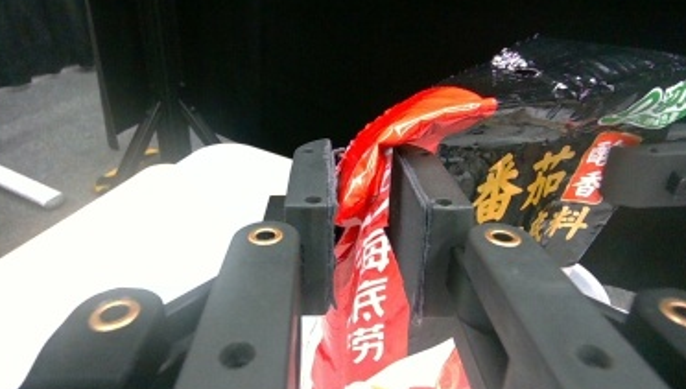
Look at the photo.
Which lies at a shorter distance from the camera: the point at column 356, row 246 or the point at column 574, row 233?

point at column 356, row 246

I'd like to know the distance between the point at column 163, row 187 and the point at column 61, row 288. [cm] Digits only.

13.5

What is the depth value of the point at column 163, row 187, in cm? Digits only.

38.5

